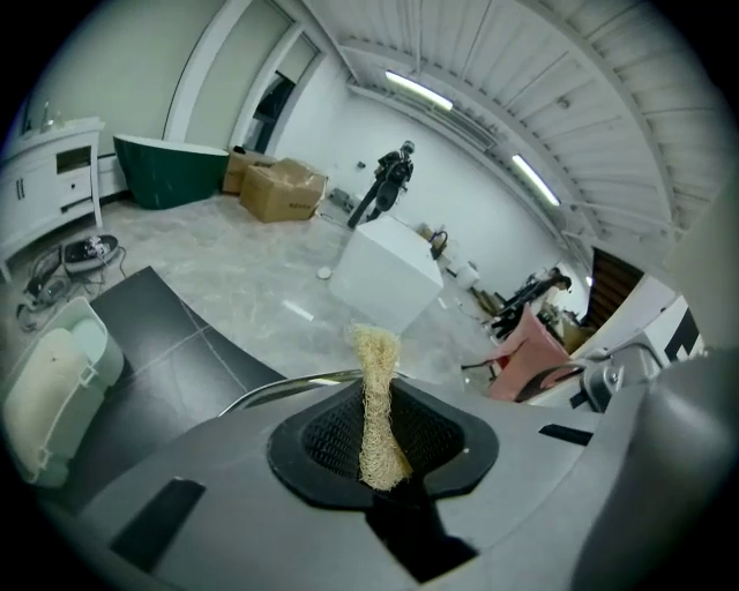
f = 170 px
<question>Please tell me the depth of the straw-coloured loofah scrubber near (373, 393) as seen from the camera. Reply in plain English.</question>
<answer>Somewhere near 0.3 ft.</answer>
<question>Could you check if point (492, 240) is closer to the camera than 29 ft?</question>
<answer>yes</answer>
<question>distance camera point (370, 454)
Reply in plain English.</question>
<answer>That's 0.3 ft.</answer>
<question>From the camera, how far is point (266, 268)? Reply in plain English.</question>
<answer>Looks like 4.1 ft.</answer>
